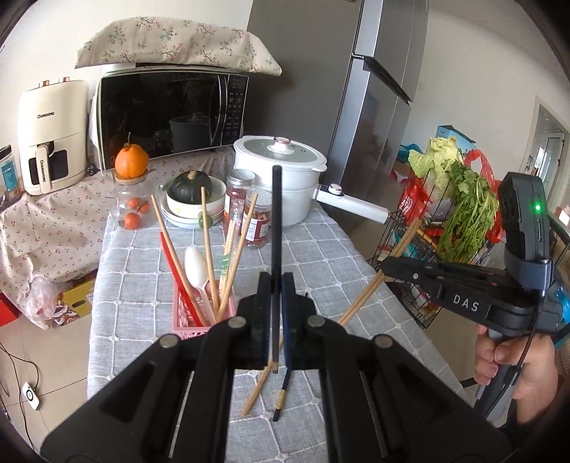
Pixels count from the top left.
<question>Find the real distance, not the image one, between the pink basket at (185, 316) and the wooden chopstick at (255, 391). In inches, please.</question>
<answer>About 5.5 in apart.</answer>
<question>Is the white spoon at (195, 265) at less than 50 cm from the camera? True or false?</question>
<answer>true</answer>
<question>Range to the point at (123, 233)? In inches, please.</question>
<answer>Somewhere near 16.6 in.</answer>
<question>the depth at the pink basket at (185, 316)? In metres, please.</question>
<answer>I'd estimate 0.257 m.</answer>
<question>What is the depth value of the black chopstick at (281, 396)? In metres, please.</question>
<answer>It's roughly 0.230 m from the lens.</answer>
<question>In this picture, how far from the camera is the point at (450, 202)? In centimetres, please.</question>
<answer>It's about 37.7 cm away.</answer>
